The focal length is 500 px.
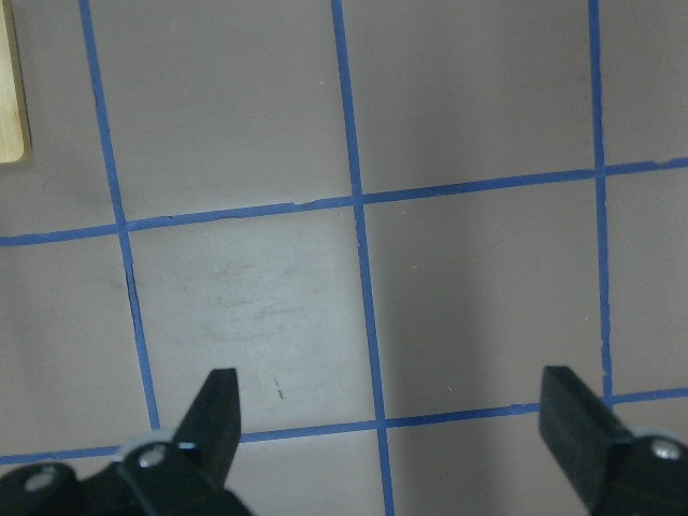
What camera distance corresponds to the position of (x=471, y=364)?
1.723 feet

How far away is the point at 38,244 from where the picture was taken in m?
0.511

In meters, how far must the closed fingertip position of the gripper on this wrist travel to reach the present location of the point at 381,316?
0.361

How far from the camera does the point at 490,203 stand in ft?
1.644

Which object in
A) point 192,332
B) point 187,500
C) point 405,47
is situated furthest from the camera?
point 192,332

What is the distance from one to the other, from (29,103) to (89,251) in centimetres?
15.4

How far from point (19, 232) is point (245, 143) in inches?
9.81

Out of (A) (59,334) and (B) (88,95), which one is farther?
(A) (59,334)

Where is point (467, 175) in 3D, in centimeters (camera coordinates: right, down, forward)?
(11.3, -7.9, 49.8)

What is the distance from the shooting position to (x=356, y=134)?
1.619ft

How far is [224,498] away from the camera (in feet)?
0.263

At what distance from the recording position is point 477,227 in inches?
19.87

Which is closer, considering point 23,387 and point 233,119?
point 233,119

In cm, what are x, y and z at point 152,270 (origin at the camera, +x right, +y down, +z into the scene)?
(-20.5, 1.5, 51.4)

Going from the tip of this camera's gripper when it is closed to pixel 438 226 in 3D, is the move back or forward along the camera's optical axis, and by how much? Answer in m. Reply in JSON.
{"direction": "forward", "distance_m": 0.346}

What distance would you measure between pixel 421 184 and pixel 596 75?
19.5 centimetres

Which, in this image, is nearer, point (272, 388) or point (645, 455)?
point (645, 455)

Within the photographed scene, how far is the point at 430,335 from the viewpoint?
521 millimetres

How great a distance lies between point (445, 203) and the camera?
0.502 metres

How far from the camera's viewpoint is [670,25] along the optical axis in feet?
1.561

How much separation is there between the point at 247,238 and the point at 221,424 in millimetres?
394

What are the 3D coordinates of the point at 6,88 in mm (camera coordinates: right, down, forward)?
(-333, -161, 481)

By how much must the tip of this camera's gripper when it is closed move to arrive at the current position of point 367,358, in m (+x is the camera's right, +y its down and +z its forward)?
(0.003, 0.068, 0.366)

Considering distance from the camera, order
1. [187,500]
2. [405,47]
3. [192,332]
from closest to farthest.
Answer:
[187,500] → [405,47] → [192,332]

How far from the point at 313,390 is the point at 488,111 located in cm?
33.5

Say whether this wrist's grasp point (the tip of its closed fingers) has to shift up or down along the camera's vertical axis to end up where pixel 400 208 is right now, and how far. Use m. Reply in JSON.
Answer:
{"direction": "up", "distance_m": 0.087}

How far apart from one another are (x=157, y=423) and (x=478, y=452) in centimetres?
34.6
